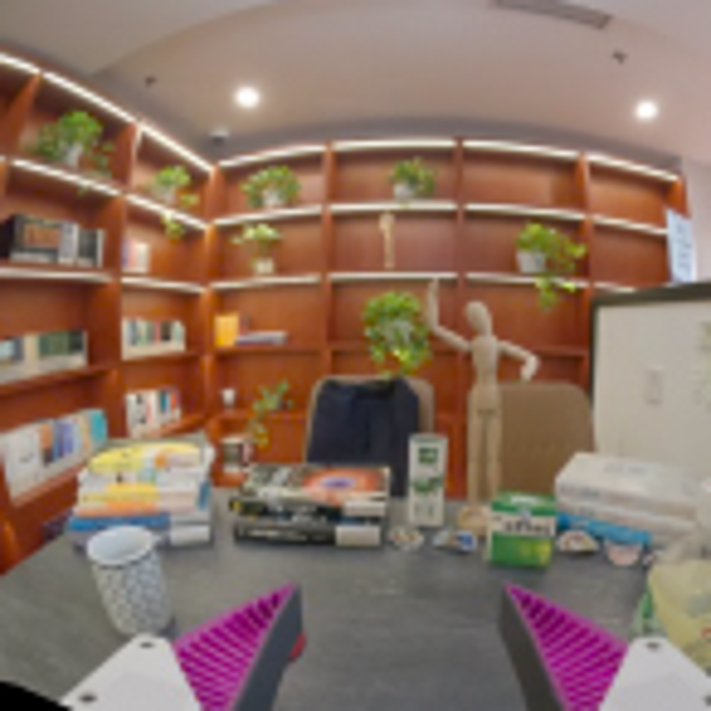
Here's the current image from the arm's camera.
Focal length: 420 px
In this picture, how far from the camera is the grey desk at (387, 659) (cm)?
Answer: 31.0cm from the camera.
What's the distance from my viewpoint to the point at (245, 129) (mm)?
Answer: 2473mm or so.
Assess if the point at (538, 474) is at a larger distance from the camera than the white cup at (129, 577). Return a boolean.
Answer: true
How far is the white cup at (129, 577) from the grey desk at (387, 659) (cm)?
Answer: It comes to 25.5cm.
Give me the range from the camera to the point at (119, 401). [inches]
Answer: Somewhere near 71.5in.
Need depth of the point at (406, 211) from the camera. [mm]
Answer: That's 2506mm.
